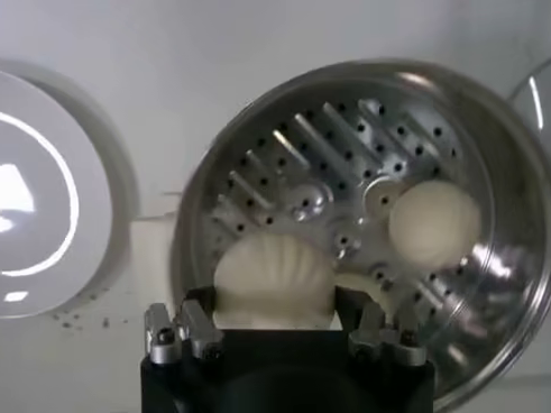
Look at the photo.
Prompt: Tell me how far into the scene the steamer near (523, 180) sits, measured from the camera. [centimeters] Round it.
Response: 30 cm

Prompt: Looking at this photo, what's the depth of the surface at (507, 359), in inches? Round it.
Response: 12 in

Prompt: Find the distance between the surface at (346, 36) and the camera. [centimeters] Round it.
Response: 44 cm

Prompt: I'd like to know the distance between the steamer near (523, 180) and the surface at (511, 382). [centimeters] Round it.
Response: 43 cm

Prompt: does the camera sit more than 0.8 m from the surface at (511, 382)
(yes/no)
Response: No

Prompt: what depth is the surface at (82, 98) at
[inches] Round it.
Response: 17 in

